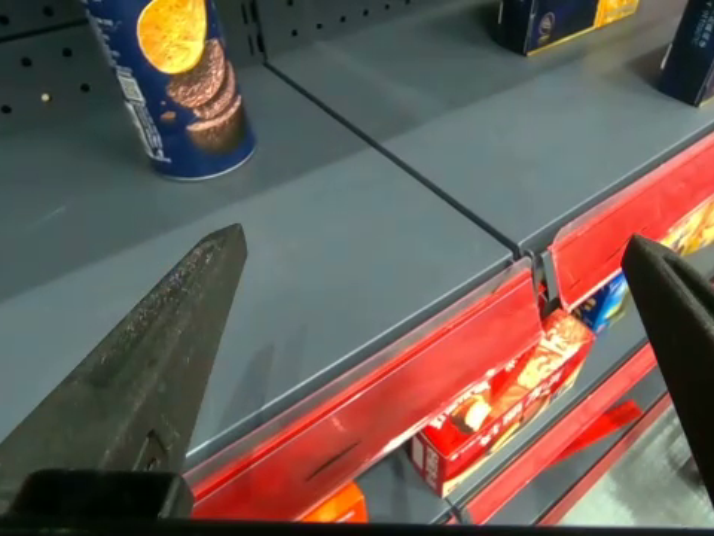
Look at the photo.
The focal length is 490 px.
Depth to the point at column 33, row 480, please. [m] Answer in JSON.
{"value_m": 0.067}
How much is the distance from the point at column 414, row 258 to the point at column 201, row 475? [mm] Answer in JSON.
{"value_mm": 134}
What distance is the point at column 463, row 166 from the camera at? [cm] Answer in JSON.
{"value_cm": 29.5}
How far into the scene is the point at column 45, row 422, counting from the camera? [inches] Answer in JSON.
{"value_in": 3.0}
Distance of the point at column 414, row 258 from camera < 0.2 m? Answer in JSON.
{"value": false}
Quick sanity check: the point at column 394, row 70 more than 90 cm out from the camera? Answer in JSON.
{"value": false}
